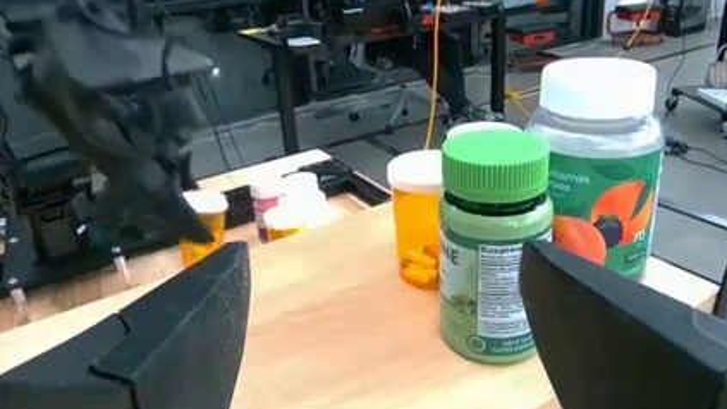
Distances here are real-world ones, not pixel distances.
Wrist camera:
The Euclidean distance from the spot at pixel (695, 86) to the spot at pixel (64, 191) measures 149.3 inches.
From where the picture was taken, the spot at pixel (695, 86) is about 136.6 inches away.
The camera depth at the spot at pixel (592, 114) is 10.1 inches.
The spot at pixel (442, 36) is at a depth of 110.6 inches.
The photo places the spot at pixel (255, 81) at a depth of 138.4 inches.
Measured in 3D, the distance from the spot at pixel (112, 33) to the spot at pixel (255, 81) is 126.3 inches.
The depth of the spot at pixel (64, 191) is 23.3 inches.
